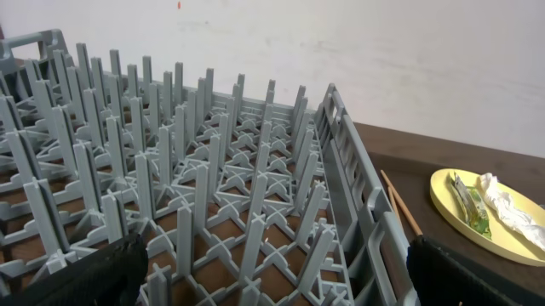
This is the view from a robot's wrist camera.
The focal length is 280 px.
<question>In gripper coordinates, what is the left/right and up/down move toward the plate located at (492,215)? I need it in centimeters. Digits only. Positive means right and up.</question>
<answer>[32.1, -18.8]</answer>
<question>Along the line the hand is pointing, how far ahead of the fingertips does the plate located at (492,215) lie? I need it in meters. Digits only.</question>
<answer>0.252</answer>
